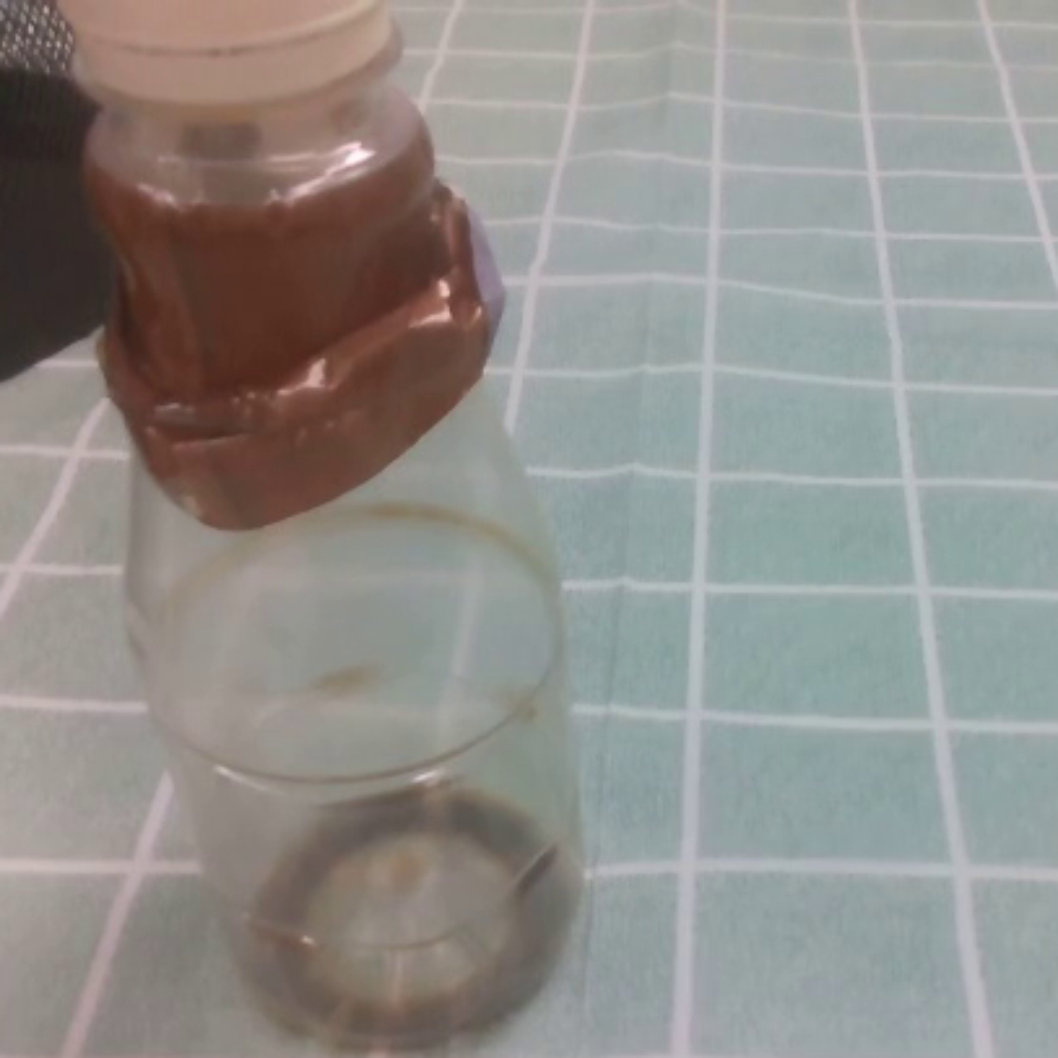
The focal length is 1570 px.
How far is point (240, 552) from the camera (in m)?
0.19
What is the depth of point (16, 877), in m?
0.28
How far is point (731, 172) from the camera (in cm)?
48.8
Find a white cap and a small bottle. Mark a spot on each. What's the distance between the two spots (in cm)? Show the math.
White cap: at (152, 50), depth ≈ 15.6 cm
Small bottle: at (341, 583), depth ≈ 19.3 cm
Gap across the image ≈ 5.2 cm
Depth gap = 19.3 - 15.6 = 3.7 cm
Distance = sqrt(gap across the image^2 + depth gap^2) = sqrt(5.2^2 + 3.7^2) = 6.4 cm
